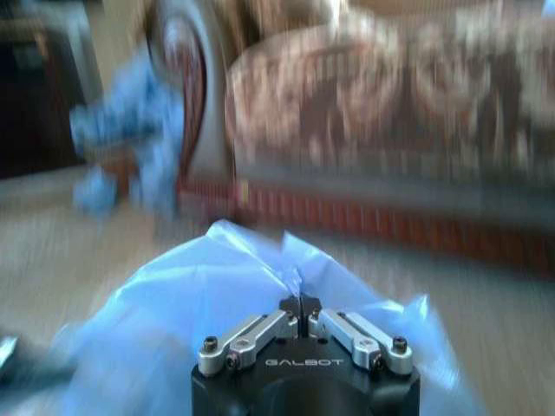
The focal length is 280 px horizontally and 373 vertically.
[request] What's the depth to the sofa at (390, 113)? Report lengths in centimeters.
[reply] 59.0
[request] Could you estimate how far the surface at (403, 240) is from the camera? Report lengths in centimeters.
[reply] 72.2
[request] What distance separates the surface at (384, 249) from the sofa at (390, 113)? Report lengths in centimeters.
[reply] 37.4
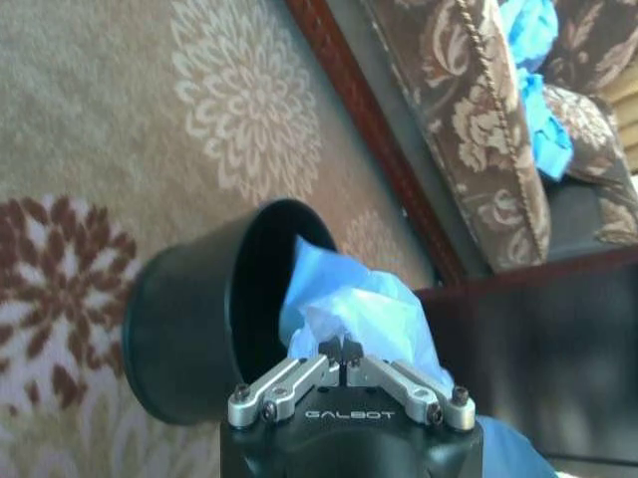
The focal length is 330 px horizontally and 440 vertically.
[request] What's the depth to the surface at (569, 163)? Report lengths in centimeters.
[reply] 109.4
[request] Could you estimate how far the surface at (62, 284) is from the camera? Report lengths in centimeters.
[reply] 43.1
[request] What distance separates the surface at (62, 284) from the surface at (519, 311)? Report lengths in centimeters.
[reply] 79.5
